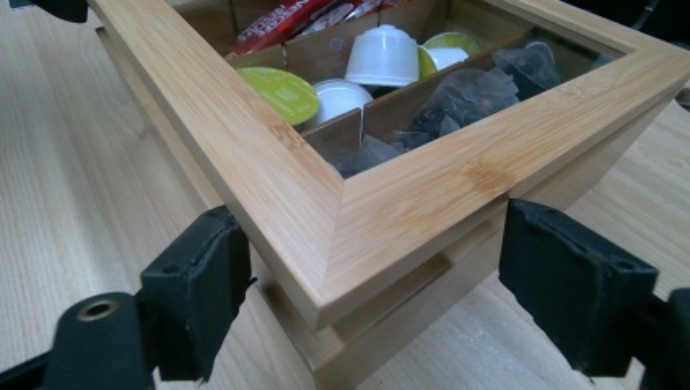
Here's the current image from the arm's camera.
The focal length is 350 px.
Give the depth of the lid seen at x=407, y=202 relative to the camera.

3.2 in.

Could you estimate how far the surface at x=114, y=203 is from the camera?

8.4 in.

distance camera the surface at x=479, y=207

3.2 in.

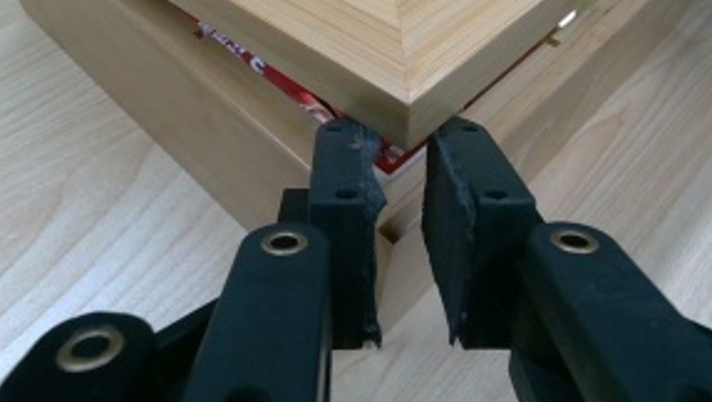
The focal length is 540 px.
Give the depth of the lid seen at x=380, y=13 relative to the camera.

3.8 in.

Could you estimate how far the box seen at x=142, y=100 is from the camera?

7.5 in.

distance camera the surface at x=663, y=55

10.2 in.

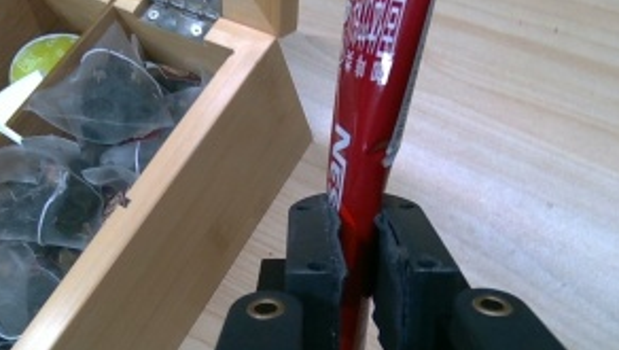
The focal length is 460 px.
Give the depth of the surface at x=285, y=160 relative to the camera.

8.7 in.

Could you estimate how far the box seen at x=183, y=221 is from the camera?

6.7 in.

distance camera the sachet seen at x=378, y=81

3.2 in.

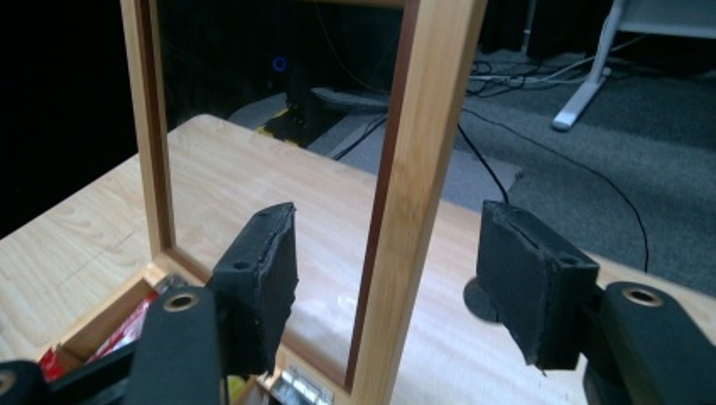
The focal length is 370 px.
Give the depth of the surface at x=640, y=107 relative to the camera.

59.5 in.

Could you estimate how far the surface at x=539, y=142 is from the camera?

57.1 in.

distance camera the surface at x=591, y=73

63.6 in.

